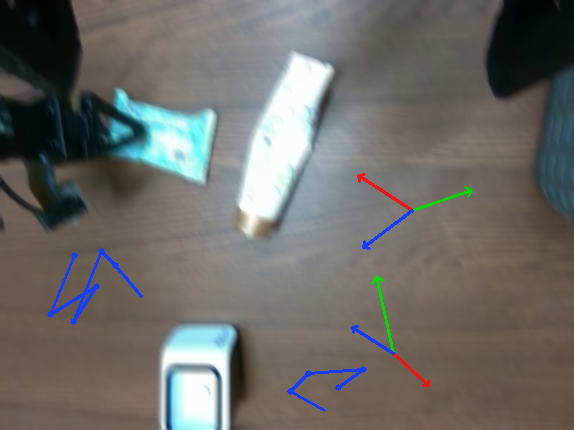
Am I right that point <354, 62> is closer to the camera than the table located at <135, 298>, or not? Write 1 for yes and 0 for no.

1

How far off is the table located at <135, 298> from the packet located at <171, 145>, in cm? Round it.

22

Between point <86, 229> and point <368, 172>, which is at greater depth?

point <86, 229>

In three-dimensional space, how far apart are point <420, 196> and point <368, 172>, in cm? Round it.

7

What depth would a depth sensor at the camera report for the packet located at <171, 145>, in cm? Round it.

48

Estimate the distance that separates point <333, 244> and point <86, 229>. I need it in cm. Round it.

34

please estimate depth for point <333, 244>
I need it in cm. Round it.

49

